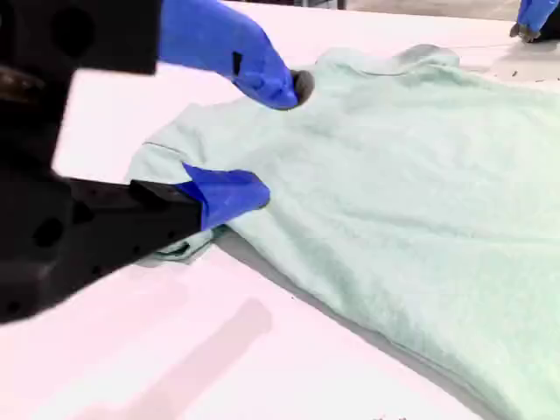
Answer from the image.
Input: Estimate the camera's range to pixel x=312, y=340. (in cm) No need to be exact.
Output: 13 cm
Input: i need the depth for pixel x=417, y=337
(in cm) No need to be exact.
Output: 13 cm
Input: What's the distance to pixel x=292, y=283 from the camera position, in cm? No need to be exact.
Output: 15 cm
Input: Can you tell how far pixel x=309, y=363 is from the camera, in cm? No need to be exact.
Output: 12 cm
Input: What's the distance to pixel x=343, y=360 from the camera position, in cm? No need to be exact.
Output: 12 cm
